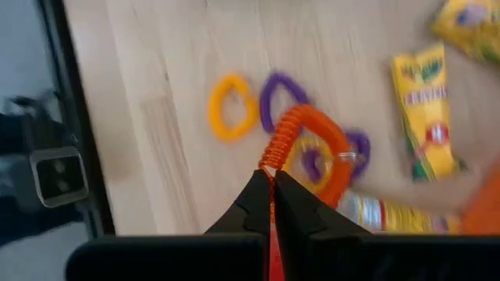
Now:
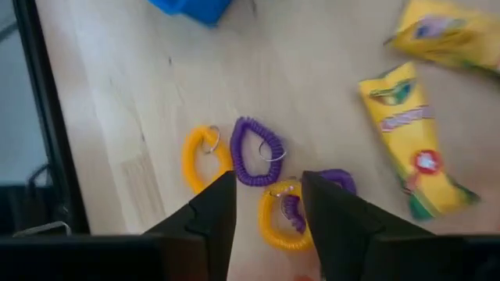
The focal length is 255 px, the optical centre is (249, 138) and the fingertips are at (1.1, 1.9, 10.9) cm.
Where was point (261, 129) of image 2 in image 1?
[293, 85]
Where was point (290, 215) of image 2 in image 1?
[308, 167]
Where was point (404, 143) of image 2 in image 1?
[421, 116]
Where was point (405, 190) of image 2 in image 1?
[412, 156]
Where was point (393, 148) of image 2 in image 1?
[410, 119]
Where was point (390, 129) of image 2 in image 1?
[412, 103]
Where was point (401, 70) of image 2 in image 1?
[431, 52]
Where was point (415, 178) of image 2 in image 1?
[424, 147]
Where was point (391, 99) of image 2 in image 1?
[417, 76]
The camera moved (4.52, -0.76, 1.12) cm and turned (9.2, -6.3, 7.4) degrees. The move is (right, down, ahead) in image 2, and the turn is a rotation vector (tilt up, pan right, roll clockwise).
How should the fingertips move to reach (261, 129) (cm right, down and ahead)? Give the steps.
Match in image 1: (293, 85)
Lens distortion: small
Without the rotation = (293, 85) rotated by (-9.2, 6.3, -7.4) degrees = (317, 119)
Shift in x = 317 - 261 = 56 px
Pixels from centre = 317 - 249 = 68 px
Depth = (focal length * move right - pixels from centre * move ahead) / shift = (255 * 4.52 - 68 * 1.12) / 56 = (1152.6 - 76.16) / 56 = 1076.44 / 56 = 19.2 cm
Right of the camera = (x - centre x) * depth / focal length = (261 - 249) * 19.2 / 255 = 0.9 cm
Down from the camera = (y - centre y) * depth / focal length = (129 - 138) * 19.2 / 255 = -0.7 cm
From the fingertips = (right, down, depth) - fingertips = (0.9, -0.7, 19.2) - (1.1, 1.9, 10.9) = (-0.2, -2.6, 8.3) cm
Between the fingers? no
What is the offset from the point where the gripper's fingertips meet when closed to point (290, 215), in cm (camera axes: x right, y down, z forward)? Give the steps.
Match in image 1: (308, 167)
Lens distortion: small
Without the rotation = (308, 167) rotated by (-9.2, 6.3, -7.4) degrees = (347, 201)
Shift in x = 347 - 290 = 57 px
Pixels from centre = 347 - 249 = 98 px
Depth = (focal length * move right - pixels from centre * move ahead) / shift = (255 * 4.52 - 98 * 1.12) / 57 = (1152.6 - 109.76) / 57 = 1042.84 / 57 = 18.3 cm
Right of the camera = (x - centre x) * depth / focal length = (290 - 249) * 18.3 / 255 = 2.9 cm
Down from the camera = (y - centre y) * depth / focal length = (215 - 138) * 18.3 / 255 = 5.5 cm
From the fingertips = (right, down, depth) - fingertips = (2.9, 5.5, 18.3) - (1.1, 1.9, 10.9) = (1.8, 3.6, 7.4) cm
Between the fingers? no
